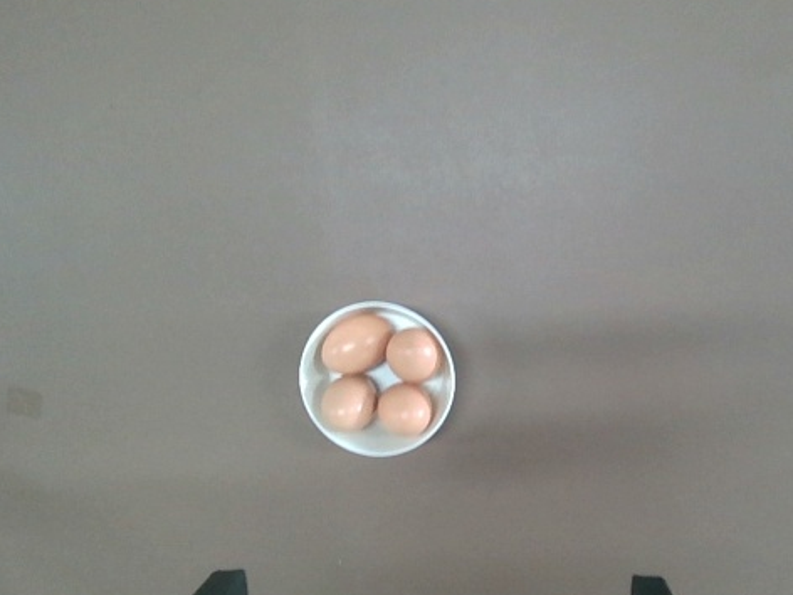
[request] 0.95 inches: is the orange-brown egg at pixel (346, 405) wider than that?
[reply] Yes
